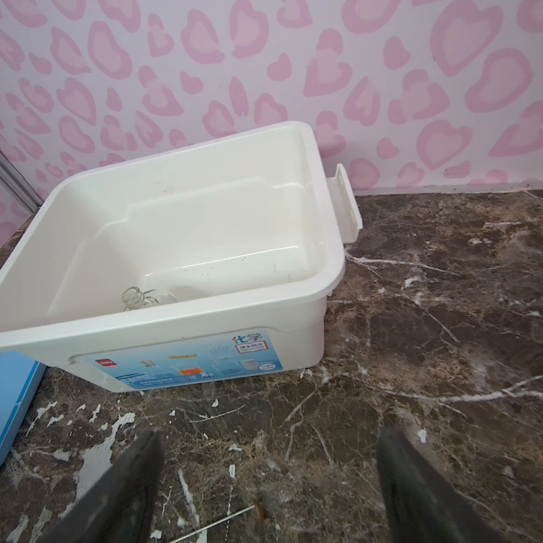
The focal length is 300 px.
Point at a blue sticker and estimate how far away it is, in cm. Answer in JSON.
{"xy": [219, 357], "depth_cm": 30.5}
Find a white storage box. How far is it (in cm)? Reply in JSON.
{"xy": [222, 221], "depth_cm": 43.4}
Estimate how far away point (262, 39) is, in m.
0.42
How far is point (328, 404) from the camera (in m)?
0.33
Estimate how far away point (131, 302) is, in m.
0.46
